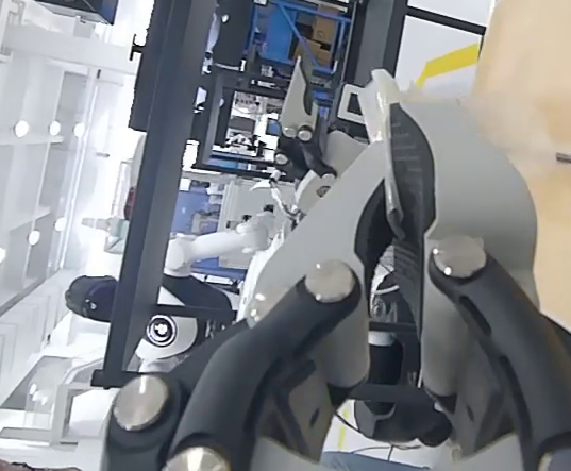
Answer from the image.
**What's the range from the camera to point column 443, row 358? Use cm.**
Roughly 9.2 cm

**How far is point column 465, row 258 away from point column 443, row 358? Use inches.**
Roughly 0.8 in

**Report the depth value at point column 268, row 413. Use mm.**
Roughly 79 mm

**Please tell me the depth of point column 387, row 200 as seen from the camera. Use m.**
Roughly 0.108 m

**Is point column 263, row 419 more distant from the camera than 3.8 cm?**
Yes

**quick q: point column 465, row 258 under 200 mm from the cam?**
Yes

